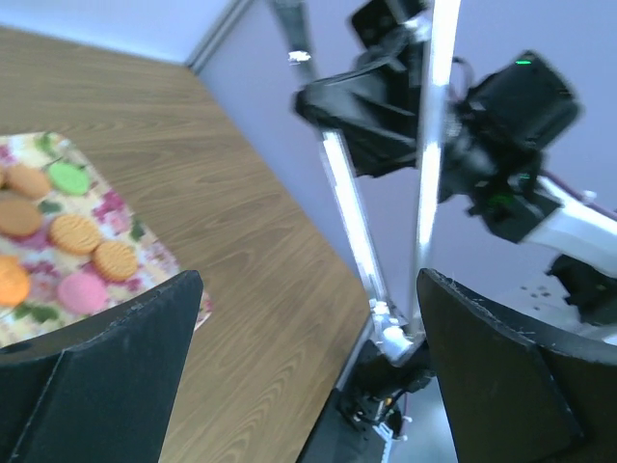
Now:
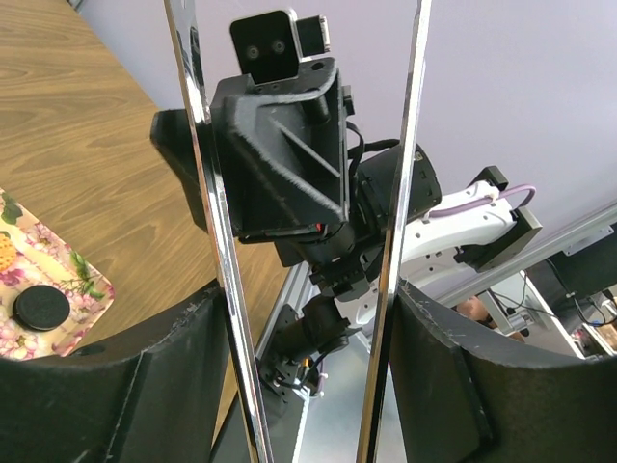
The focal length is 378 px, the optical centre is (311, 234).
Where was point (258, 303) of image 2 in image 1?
[341, 334]
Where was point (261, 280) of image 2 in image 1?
[344, 313]
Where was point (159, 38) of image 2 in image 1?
[260, 92]
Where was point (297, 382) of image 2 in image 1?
[377, 418]
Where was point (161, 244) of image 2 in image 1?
[253, 270]
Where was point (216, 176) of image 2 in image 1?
moved
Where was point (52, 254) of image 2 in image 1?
[164, 269]
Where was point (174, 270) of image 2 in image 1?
[264, 294]
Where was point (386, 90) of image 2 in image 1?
hidden
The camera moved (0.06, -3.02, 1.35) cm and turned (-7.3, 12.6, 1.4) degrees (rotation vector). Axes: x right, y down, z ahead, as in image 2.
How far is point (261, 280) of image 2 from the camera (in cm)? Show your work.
In image 1: (344, 313)
Lens distortion: small
Corrected for the turn = (344, 313) rotated by (7.3, -12.6, -1.4) degrees = (262, 264)
Parallax in y = 264 - 280 = -16 px
Pixels from centre = 264 - 234 = 30 px
Depth = (focal length * move down - pixels from centre * move ahead) / parallax = (378 * (-3.02) - 30 * 1.35) / (-16) = (-1141.56 - 40.5) / (-16) = -1182.06 / (-16) = 73.9 cm
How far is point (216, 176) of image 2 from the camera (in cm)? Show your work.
In image 1: it moved, so can't triangulate
Depth: about 11.9 cm
